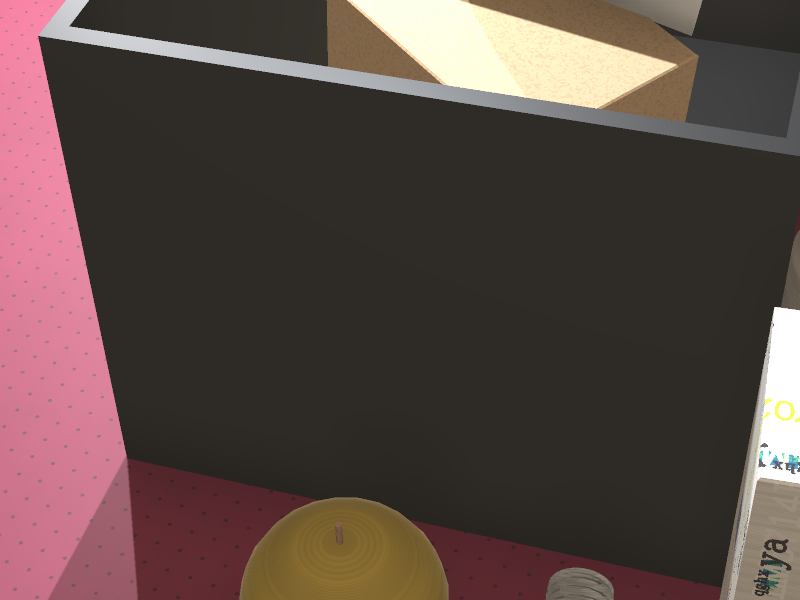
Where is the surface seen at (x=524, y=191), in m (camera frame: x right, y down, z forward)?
(0.041, -0.036, 0.543)

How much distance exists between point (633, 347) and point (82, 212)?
21.0 cm

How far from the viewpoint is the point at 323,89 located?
53.8 cm

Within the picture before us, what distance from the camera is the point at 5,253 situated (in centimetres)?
80.9

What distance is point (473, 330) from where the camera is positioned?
59.5cm

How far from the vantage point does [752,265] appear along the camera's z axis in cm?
53.7

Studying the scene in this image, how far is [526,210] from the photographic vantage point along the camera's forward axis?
54.9 cm

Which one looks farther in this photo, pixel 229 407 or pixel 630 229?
pixel 229 407

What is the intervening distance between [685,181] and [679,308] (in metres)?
0.056

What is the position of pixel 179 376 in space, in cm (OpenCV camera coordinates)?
(-8.9, 3.1, 66.2)

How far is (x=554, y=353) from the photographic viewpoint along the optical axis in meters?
0.591

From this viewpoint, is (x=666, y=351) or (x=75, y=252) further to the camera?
(x=75, y=252)

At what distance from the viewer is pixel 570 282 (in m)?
0.565

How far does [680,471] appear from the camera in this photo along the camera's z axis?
2.015 ft

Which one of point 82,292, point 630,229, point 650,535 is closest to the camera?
point 630,229

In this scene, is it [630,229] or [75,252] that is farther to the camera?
[75,252]

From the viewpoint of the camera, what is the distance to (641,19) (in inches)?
26.09

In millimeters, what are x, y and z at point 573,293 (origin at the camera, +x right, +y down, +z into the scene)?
(60, -2, 568)

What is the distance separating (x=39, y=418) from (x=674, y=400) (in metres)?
0.295

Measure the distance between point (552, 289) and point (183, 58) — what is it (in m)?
0.149

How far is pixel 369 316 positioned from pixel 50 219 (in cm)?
28.1

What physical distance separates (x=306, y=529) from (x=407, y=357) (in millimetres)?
75

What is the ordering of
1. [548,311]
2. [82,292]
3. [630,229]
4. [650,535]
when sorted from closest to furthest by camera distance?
[630,229], [548,311], [650,535], [82,292]
